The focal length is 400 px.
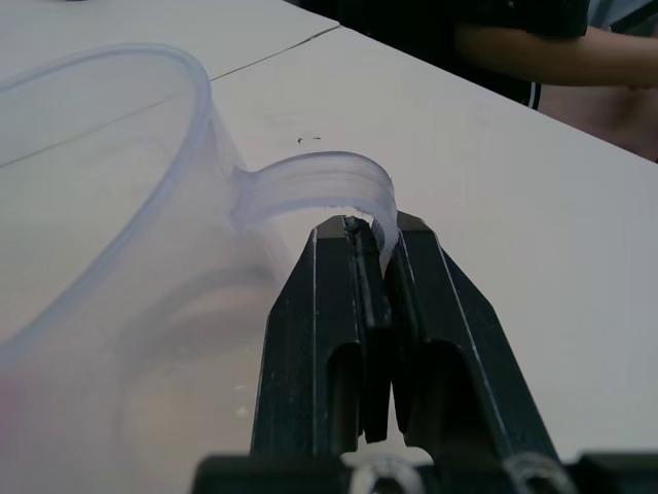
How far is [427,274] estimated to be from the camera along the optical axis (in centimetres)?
6.5

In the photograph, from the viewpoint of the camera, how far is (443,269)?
0.07m

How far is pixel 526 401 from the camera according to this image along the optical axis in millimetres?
60

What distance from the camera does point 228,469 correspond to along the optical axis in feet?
0.17

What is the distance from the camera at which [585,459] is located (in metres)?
0.06

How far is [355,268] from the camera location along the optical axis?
0.225 feet

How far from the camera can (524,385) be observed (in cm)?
5.9

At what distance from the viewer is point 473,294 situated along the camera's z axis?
64 mm
